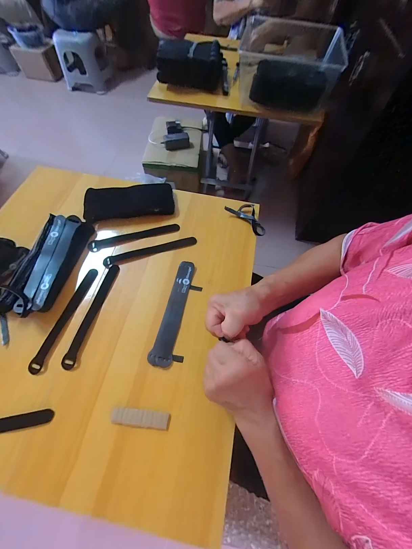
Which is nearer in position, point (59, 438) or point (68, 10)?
point (59, 438)

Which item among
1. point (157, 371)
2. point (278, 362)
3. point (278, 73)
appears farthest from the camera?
point (278, 73)

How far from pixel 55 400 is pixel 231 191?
113.3cm

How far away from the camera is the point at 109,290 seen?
419 mm

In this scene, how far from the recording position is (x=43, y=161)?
1.50 m

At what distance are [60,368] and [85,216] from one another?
1.003 ft

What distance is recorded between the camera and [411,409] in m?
0.16

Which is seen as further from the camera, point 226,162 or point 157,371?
point 226,162

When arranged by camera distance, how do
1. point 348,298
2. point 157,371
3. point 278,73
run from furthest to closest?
1. point 278,73
2. point 157,371
3. point 348,298

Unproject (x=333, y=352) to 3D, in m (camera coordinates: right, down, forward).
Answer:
(0.134, 0.082, 0.223)

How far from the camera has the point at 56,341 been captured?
371mm

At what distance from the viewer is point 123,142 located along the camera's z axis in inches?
57.19

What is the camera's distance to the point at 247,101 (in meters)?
0.74

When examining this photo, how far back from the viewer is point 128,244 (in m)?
0.45

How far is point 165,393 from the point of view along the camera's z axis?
338 mm

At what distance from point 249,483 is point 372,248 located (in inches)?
17.16

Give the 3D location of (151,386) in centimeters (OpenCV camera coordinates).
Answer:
(-8.7, 18.0, 33.9)

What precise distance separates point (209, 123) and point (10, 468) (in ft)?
4.52

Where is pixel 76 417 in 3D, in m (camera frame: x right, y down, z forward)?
(-0.194, 0.216, 0.318)

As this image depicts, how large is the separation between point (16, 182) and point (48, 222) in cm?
135.9

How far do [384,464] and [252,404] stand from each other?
122 millimetres

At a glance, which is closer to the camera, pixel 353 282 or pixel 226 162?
pixel 353 282

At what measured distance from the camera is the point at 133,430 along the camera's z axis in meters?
0.31
